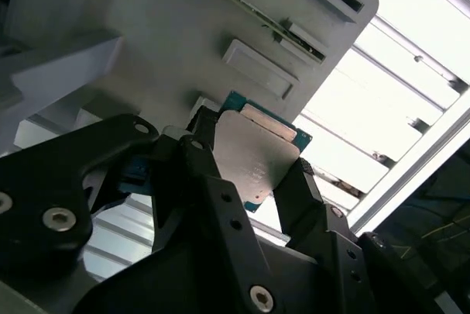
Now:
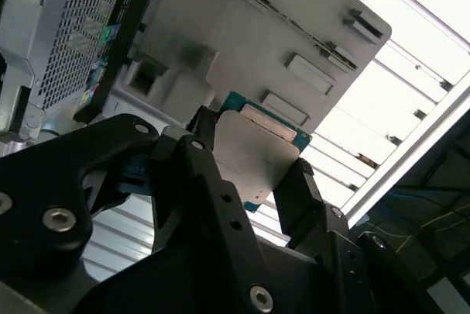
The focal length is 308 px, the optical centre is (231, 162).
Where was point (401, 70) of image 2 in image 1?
[394, 63]
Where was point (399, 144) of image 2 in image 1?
[392, 166]
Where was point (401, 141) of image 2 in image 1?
[394, 162]
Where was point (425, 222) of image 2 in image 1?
[425, 233]
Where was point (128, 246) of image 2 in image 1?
hidden
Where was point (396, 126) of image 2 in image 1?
[388, 144]
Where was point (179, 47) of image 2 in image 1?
[64, 30]
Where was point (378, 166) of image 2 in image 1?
[364, 195]
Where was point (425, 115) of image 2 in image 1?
[428, 126]
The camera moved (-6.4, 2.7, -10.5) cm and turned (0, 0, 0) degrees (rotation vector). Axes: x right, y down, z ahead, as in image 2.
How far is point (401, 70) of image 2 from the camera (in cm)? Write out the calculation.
Same point in image 1: (394, 63)
Lens distortion: small
With the camera's turn undone = (394, 63) rotated by (0, 0, 0) degrees = (394, 63)
Disparity in x = 394 − 401 = -7 px, too small to triangulate
Estimated depth ≈ 33.5 cm
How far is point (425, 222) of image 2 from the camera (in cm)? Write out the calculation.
Same point in image 1: (425, 233)
Lens distortion: small
With the camera's turn undone = (425, 233) rotated by (0, 0, 0) degrees = (425, 233)
Disparity in y = 233 − 222 = 11 px
Pixels from centre = 233 − 162 = 71 px
Depth = (focal length × move down − pixels from centre × move ahead) ÷ disparity = (308 × 2.7 − 71 × (-10.5)) ÷ 11 = (831.6 − (-745.5)) ÷ 11 = 1577.1 ÷ 11 = 143.4 cm
